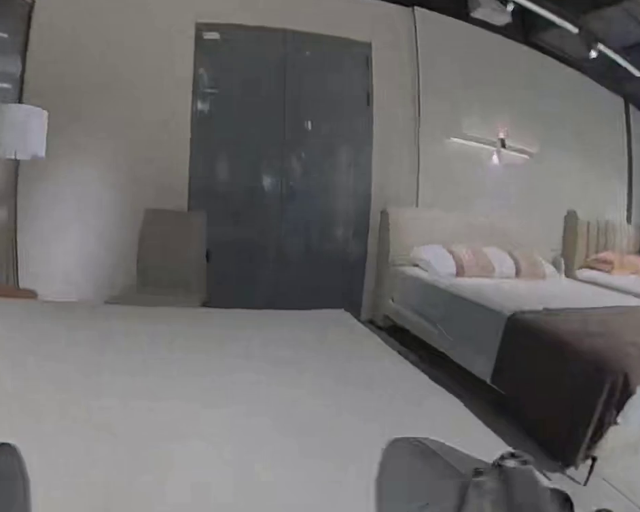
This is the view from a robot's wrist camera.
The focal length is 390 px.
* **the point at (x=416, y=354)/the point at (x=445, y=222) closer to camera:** point at (x=416, y=354)
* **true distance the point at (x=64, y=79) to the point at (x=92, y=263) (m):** 1.5
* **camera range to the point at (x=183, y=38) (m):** 2.5
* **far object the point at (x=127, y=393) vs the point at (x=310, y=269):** point at (x=310, y=269)
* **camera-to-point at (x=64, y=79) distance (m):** 2.3
